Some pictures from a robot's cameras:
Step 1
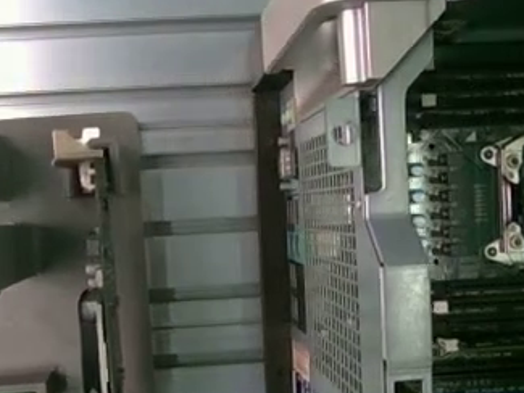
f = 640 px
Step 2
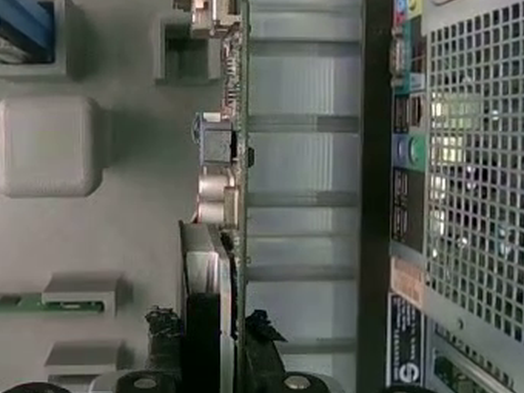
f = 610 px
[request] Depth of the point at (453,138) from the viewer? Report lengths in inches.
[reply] 10.0
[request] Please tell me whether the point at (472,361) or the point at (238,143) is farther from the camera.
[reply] point at (472,361)
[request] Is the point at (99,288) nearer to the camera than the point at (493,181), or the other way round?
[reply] point at (493,181)
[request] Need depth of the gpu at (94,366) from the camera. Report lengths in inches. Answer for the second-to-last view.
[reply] 11.3
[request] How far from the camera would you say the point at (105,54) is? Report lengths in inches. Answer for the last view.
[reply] 11.8
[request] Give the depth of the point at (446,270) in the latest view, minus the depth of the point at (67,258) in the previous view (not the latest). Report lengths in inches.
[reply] -3.8
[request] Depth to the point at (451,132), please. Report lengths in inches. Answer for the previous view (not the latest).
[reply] 15.0
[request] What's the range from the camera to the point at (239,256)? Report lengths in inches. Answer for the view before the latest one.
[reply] 15.0
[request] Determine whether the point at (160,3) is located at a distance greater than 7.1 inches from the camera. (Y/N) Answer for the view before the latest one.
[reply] Y
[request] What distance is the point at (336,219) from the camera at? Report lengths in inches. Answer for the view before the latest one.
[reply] 10.6
